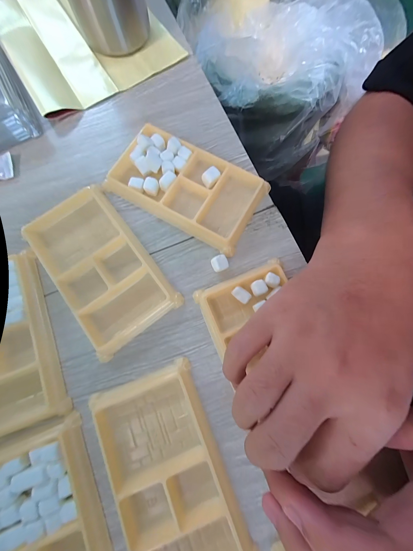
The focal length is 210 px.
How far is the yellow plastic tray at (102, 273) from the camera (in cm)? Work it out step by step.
Edge pixels: (50, 210), (143, 332)
Actual span ≈ 13.0 cm
Span in pixels = sqrt((143 - 50)^2 + (332 - 210)^2) = 153 px
Depth = focal length * actual span / span in pixels = 210 * 13.0 / 153 = 17.8 cm
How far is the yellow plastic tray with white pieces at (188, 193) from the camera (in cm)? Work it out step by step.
Edge pixels: (123, 152), (249, 222)
Actual span ≈ 13.2 cm
Span in pixels = sqrt((249 - 123)^2 + (222 - 152)^2) = 144 px
Depth = focal length * actual span / span in pixels = 210 * 13.2 / 144 = 19.2 cm
